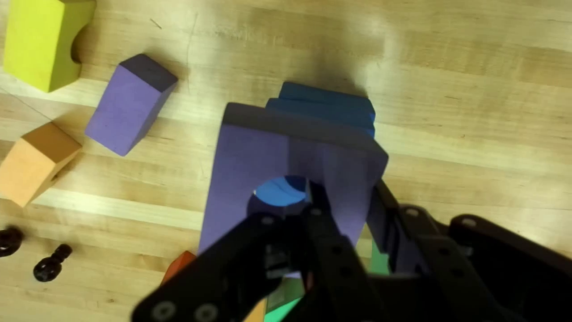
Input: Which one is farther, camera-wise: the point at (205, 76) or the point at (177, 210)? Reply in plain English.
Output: That would be the point at (177, 210).
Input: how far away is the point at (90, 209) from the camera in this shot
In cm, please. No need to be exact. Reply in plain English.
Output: Around 37 cm.
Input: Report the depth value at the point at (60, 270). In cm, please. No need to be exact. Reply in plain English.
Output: 43 cm from the camera.
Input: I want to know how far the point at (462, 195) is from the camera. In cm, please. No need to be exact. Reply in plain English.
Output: Approximately 31 cm.
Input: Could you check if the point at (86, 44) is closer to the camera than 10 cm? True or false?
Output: false
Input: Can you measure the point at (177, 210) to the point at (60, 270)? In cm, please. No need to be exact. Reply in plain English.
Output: I get 21 cm.
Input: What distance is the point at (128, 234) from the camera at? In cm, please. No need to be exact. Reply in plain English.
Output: It's 38 cm away.
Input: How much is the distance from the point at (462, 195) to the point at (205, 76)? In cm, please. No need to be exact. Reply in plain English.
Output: It comes to 26 cm.
